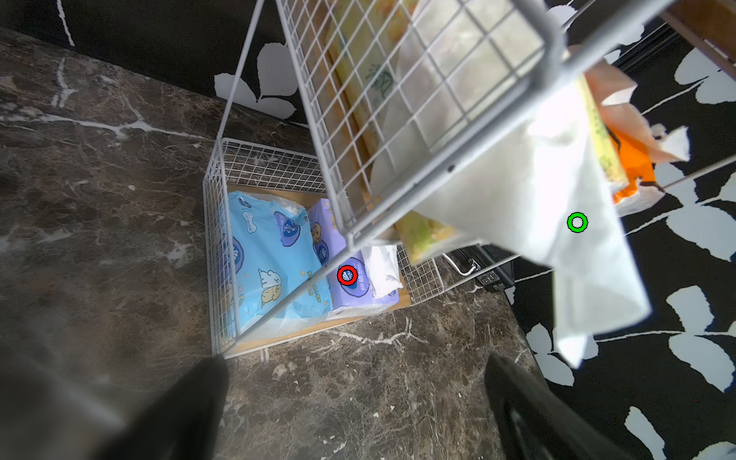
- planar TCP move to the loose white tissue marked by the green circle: right: 50 mm, then up: 61 mm
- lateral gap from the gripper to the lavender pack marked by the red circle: left: 17 mm
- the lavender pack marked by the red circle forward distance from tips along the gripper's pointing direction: 178 mm
